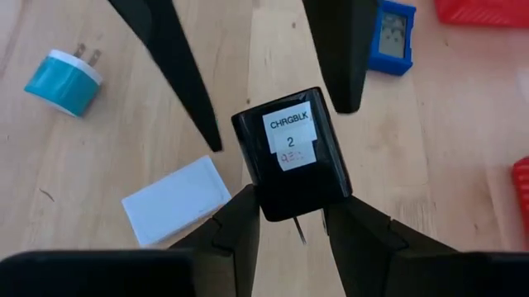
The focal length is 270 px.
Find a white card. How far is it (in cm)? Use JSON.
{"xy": [176, 201], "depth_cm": 17.0}
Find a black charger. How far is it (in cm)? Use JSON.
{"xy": [291, 154], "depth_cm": 8.6}
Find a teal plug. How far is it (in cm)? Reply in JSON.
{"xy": [64, 82], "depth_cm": 17.6}
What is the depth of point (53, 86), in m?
0.173
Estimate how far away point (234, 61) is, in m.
0.221
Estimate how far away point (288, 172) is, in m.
0.087
